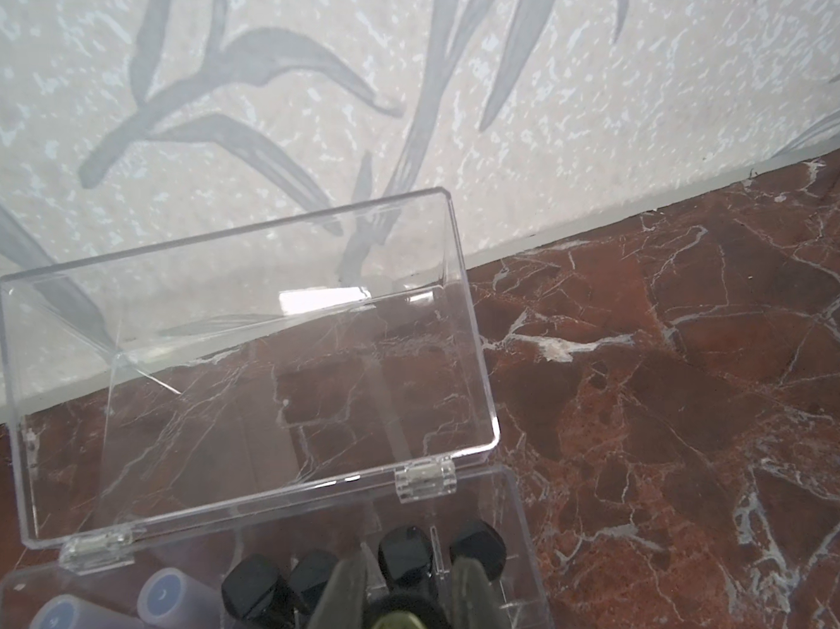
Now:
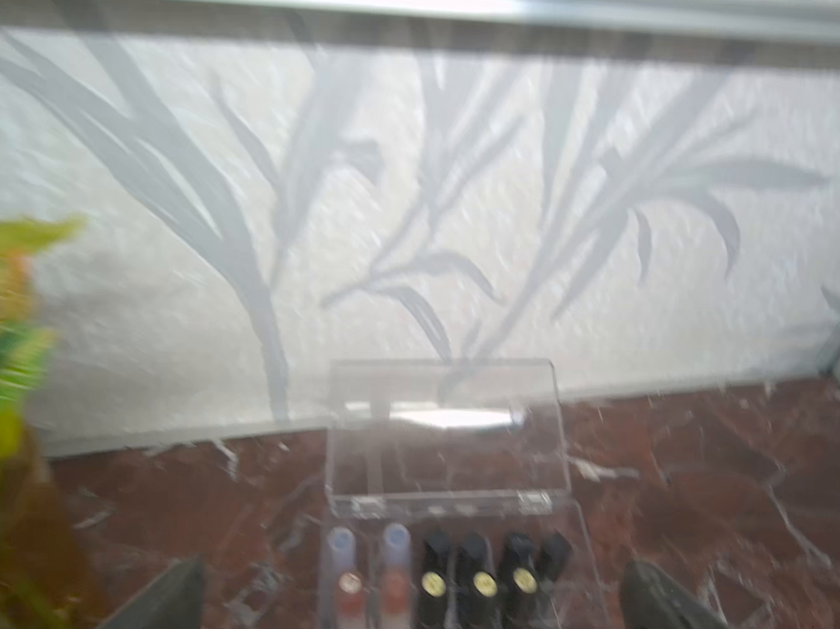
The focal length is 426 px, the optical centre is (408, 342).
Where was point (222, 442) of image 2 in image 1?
[24, 421]
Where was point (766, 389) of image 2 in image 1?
[810, 170]
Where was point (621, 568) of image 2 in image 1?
[609, 503]
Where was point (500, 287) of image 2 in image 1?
[385, 84]
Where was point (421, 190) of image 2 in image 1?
out of view
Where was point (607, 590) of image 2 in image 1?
[589, 544]
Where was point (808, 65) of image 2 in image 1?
out of view
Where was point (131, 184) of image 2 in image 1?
out of view
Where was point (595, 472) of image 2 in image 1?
[566, 350]
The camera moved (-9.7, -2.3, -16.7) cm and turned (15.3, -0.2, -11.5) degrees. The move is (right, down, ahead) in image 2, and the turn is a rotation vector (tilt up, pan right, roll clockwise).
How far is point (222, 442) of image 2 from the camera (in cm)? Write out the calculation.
Same point in image 1: (24, 421)
Lens distortion: small
Corrected for the turn = (24, 421) rotated by (-15.3, 0.2, 11.5) degrees = (-18, 460)
Shift in x = -18 - 222 = -240 px
Pixels from centre = -18 - 408 = -426 px
Depth = (focal length * move right - pixels from centre * move ahead) / shift = (426 * (-9.7) - (-426) * (-16.7)) / (-240) = (-4132.2 - 7114.2) / (-240) = -11246.4 / (-240) = 46.9 cm
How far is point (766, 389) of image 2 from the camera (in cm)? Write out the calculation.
Same point in image 1: (810, 170)
Lens distortion: small, but non-square pixels can throw off triangulation
Estimated depth ≈ 57.9 cm
